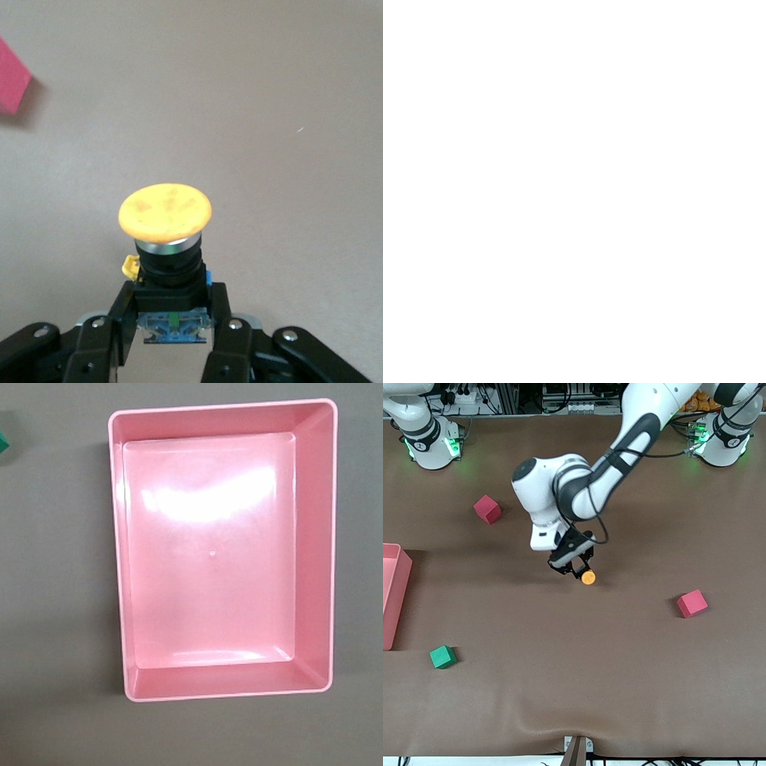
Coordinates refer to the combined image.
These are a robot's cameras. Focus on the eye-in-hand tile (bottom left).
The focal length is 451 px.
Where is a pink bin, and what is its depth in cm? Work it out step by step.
Location: (315, 550)
Endpoints: (221, 406), (238, 696)
Size in pixels = sqrt((238 - 221)**2 + (696 - 406)**2) = 290 px
Actual size ~ 32.3 cm
Depth = focal length * actual size / size in pixels = 451 * 32.3 / 290 = 50.2 cm
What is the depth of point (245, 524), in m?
0.582
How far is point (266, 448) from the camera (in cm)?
56.2
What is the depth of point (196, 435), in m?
0.556
